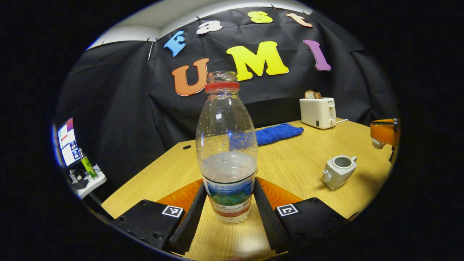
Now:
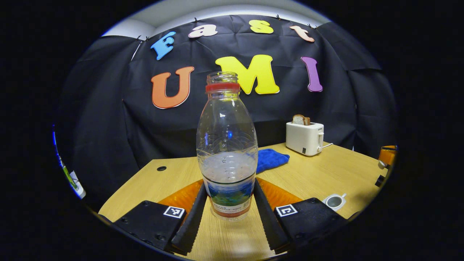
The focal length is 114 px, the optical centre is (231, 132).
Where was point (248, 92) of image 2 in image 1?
[260, 74]
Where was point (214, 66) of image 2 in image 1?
[226, 55]
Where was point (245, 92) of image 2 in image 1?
[257, 75]
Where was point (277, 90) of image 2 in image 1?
[286, 70]
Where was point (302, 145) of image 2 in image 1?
[315, 118]
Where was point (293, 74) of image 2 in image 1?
[299, 56]
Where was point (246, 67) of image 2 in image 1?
[255, 53]
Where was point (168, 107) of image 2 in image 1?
[190, 94]
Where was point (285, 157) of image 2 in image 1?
[299, 129]
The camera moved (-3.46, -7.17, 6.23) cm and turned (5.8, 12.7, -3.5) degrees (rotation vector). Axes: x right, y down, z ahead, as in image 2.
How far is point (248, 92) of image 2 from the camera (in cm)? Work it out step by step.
Same point in image 1: (260, 74)
Lens distortion: too large to triangulate
Depth ≈ 57.6 cm
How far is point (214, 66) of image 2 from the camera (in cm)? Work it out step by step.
Same point in image 1: (226, 55)
Lens distortion: too large to triangulate
Depth ≈ 55.3 cm
